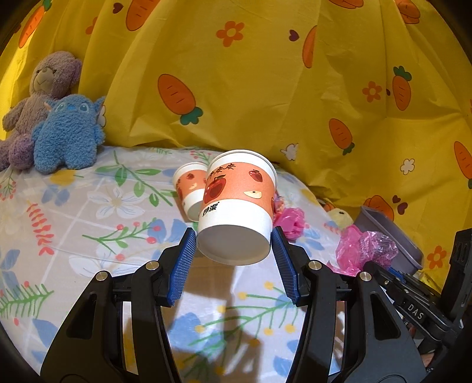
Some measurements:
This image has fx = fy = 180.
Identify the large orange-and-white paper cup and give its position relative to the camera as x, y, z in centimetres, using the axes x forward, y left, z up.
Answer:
[11.2, -0.2, -1.2]
